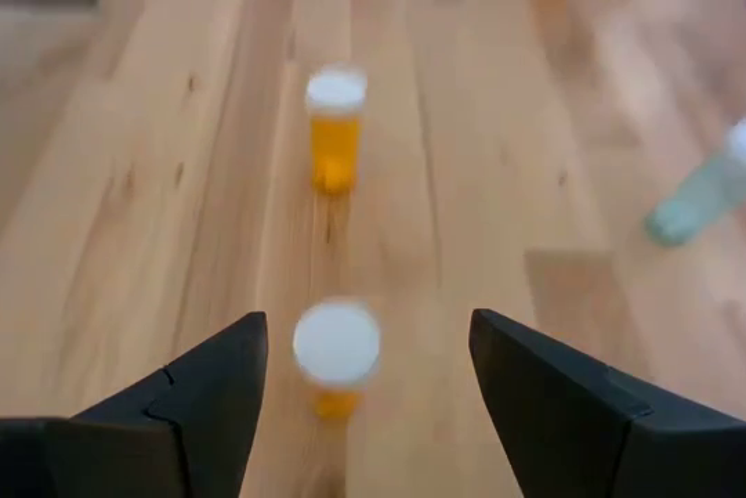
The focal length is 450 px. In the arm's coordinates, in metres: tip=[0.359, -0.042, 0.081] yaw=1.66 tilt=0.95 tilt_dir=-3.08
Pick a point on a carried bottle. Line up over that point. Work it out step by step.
Carried bottle: pixel (717, 187)
Going straight down, the gripper lands at: (359, 368)
Error right in the picture ≈ 0.166 m
Error up in the picture ≈ 0.090 m
Picture right, in the arm's axes = (cos(yaw), sin(yaw)) = (cos(1.66), sin(1.66)) = (-0.089, 0.996)
Picture up, in the arm's axes = (-sin(yaw), cos(yaw)) = (-0.996, -0.089)
Move = error right × picture right + error up × picture up = 0.166 × (-0.089, 0.996) + 0.090 × (-0.996, -0.089) = (-0.104, 0.157) m
Goal = tip + move = (0.359, -0.042) + (-0.104, 0.157) = (0.255, 0.115) m
Length of the move = √((-0.104)² + 0.157²) = 0.188 m
Lined up already (within 0.02 m)? 0.188 ≥ 0.02, so no
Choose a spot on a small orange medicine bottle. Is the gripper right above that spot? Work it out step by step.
Small orange medicine bottle: pixel (337, 83)
Going straight down, the gripper lands at: (359, 368)
Error right in the picture ≈ -0.005 m
Error up in the picture ≈ 0.127 m
Picture right, in the arm's axes = (cos(yaw), sin(yaw)) = (cos(1.66), sin(1.66)) = (-0.089, 0.996)
Picture up, in the arm's axes = (-sin(yaw), cos(yaw)) = (-0.996, -0.089)
Move = error right × picture right + error up × picture up = -0.005 × (-0.089, 0.996) + 0.127 × (-0.996, -0.089) = (-0.126, -0.016) m
Goal = tip + move = (0.359, -0.042) + (-0.126, -0.016) = (0.233, -0.058) m
Length of the move = √((-0.126)² + (-0.016)²) = 0.127 m
Lined up (within 0.02 m)? 0.127 ≥ 0.02, so no
